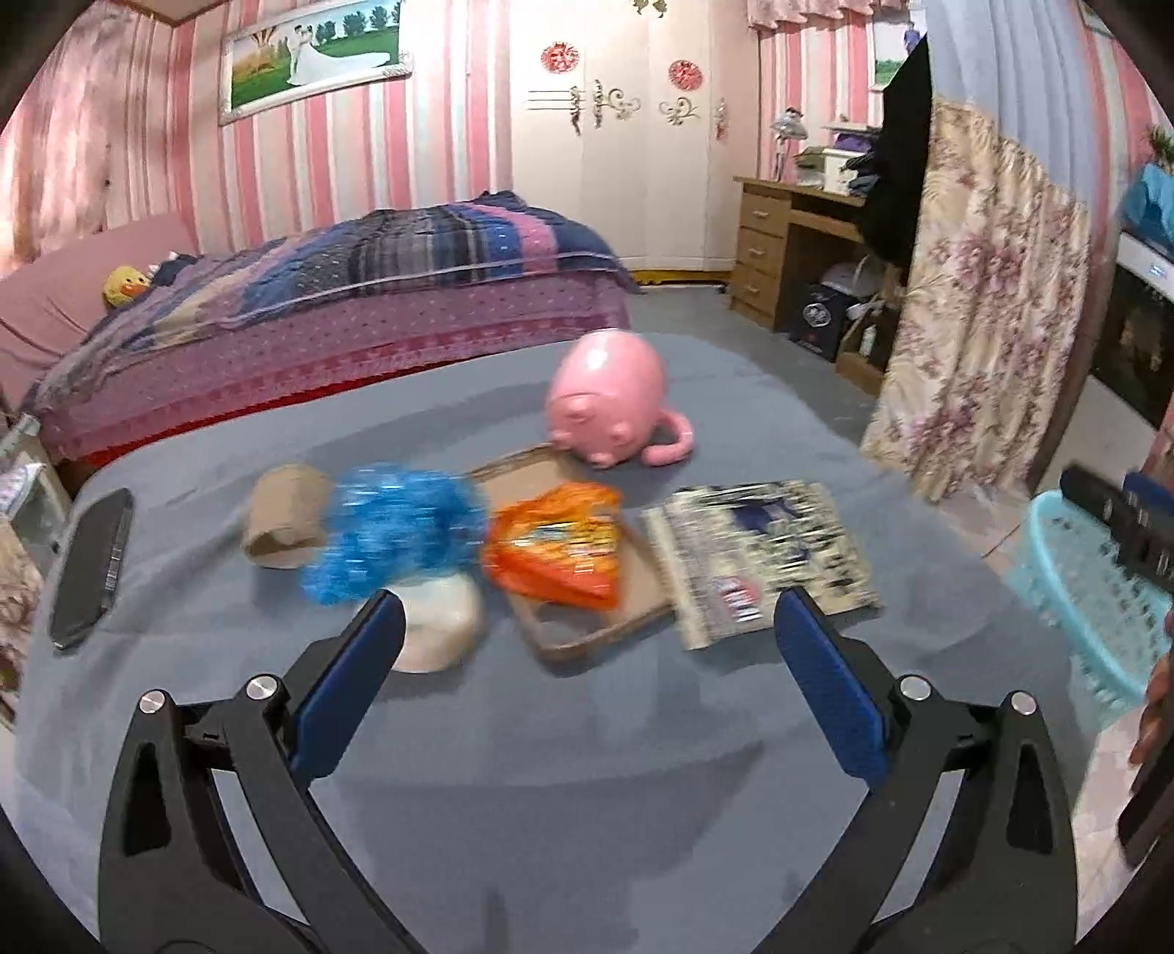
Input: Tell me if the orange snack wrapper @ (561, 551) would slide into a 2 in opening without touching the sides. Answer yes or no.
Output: no
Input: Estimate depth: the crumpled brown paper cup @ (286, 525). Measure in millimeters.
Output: around 204 mm
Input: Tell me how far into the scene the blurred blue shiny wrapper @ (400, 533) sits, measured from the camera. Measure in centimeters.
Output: around 17.7 cm
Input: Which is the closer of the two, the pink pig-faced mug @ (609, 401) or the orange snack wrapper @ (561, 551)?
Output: the orange snack wrapper
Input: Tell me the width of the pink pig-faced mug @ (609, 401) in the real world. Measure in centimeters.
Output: around 7.9 cm
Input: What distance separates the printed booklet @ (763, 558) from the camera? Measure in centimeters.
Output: around 20.9 cm
